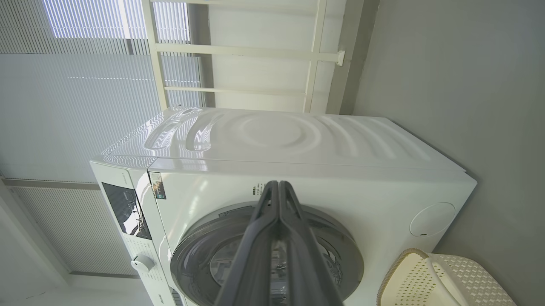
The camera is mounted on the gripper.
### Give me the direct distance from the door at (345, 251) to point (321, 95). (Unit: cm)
87.8 cm

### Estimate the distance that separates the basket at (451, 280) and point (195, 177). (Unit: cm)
47.0 cm

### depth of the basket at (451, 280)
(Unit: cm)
33.5 cm

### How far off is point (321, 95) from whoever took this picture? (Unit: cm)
112.6 cm

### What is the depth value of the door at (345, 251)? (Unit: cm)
41.5 cm

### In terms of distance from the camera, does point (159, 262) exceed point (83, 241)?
no

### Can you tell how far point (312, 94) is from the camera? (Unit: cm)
104.6 cm

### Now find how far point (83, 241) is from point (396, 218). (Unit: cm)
225.6 cm

